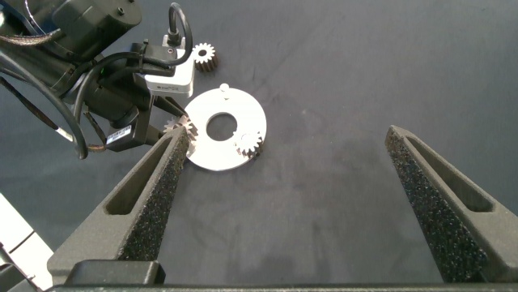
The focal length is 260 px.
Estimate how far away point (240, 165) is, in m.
0.387
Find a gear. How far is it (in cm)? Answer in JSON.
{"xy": [204, 52], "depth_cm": 44.9}
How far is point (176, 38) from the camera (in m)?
0.282
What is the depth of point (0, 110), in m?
0.452
